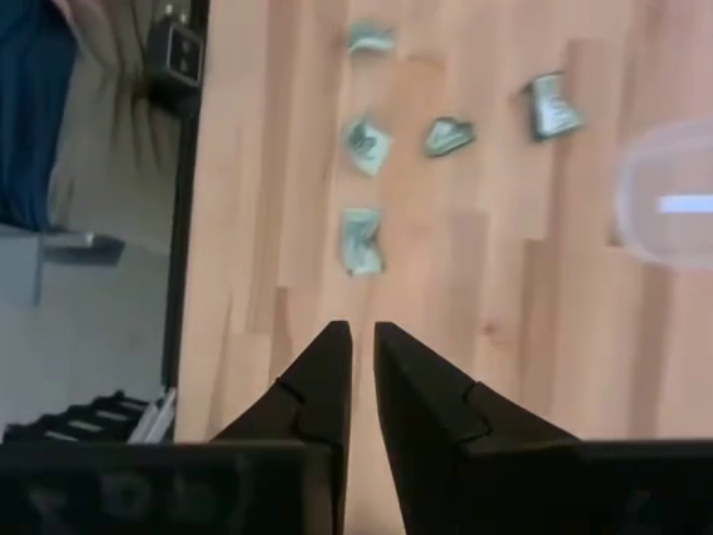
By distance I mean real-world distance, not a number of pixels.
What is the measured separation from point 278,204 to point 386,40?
175 mm

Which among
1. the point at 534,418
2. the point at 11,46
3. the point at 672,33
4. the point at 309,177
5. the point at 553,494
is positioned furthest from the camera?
the point at 11,46

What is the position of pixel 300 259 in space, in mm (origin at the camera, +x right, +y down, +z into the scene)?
(-55, -8, 467)

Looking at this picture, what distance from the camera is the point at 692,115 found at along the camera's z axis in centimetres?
35.7

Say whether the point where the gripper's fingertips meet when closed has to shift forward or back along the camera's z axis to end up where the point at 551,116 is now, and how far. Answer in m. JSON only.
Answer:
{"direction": "forward", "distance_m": 0.271}

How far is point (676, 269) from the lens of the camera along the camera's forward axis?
1.220 feet

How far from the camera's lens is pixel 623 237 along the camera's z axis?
380 mm

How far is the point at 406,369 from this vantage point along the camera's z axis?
83 mm

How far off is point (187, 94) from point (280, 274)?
20.6 cm

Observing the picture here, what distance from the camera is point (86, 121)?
1.702 ft

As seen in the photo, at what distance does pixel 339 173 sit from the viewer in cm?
44.5

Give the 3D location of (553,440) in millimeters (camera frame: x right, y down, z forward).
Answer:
(25, 22, 62)

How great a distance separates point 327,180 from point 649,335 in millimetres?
293

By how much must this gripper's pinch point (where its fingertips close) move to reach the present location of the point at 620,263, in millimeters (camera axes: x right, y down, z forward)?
(198, -21, 274)

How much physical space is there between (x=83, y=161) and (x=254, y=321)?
278 mm

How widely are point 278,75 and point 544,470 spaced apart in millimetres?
462

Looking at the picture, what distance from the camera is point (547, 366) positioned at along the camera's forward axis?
412 millimetres

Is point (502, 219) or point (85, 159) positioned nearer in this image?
point (502, 219)

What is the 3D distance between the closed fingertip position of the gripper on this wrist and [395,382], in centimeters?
2.3

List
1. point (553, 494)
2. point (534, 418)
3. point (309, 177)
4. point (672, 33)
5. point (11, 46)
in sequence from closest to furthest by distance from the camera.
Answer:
1. point (553, 494)
2. point (534, 418)
3. point (672, 33)
4. point (309, 177)
5. point (11, 46)

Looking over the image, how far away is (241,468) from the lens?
0.113 feet

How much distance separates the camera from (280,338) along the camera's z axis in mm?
480

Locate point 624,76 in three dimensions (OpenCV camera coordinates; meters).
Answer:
(0.197, -0.141, 0.367)

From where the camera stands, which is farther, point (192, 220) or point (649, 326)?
point (192, 220)

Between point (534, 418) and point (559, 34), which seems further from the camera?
point (559, 34)

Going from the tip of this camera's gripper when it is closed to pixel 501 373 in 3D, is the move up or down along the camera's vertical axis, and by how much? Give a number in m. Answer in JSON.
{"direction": "down", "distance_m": 0.073}

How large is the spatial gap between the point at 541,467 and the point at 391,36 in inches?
16.76
